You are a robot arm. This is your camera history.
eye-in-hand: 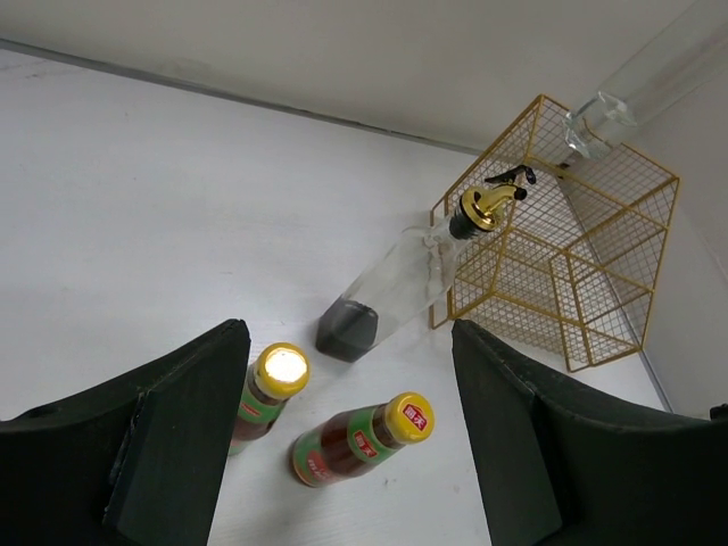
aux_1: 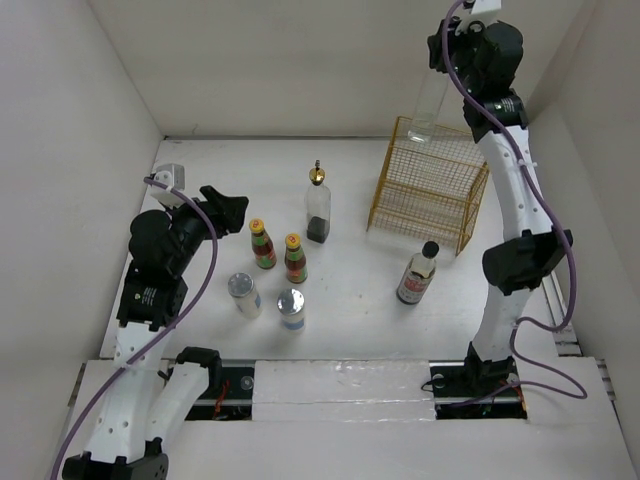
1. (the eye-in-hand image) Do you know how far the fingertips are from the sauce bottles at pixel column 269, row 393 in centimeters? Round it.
14
